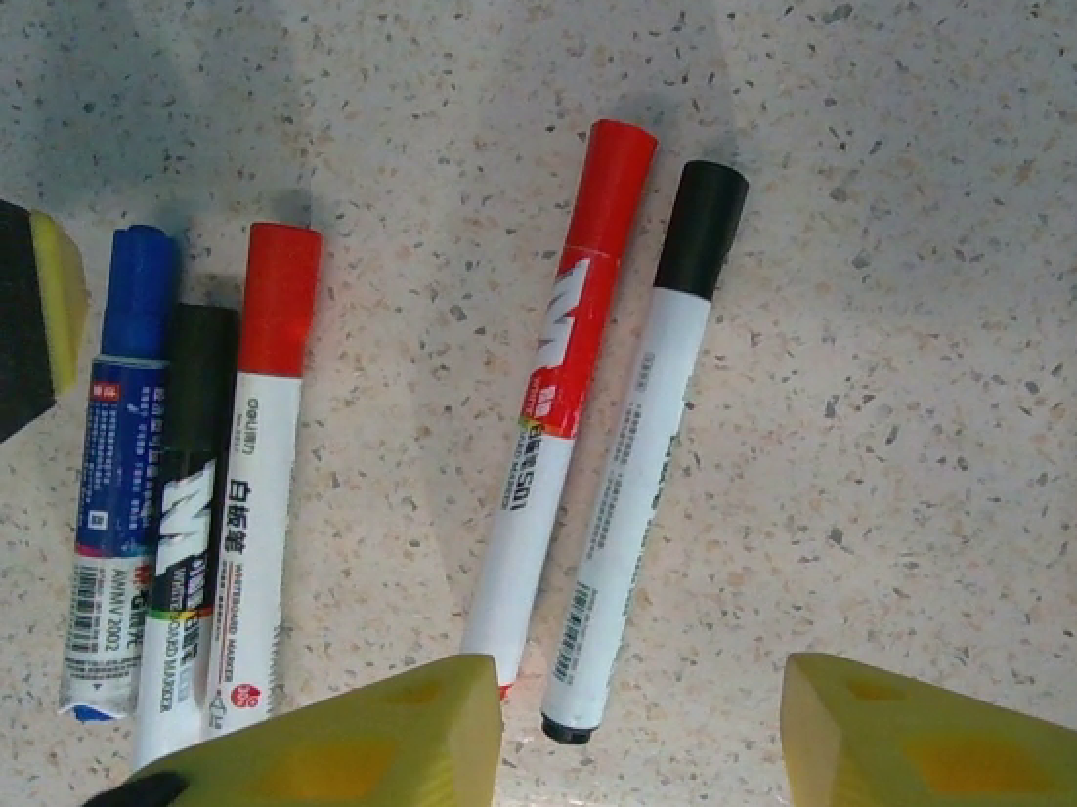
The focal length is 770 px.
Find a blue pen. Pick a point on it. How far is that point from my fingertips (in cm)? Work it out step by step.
Where the fingertips would meet: pixel (639, 692), depth ≈ 9.3 cm
Blue pen: pixel (114, 542), depth ≈ 19.5 cm
Forward = object depth − fingertip depth = 19.5 − 9.3 = 10.2 cm
Right of the fingertips ≈ -13.3 cm
Down from the fingertips ≈ 0.0 cm
Straight-line distance = √(forward² + right² + down²) = √(10.2² + (-13.3)² + 0.0²) = 16.8 cm
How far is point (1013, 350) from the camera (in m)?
0.184
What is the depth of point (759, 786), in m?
0.194
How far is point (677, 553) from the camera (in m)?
0.195
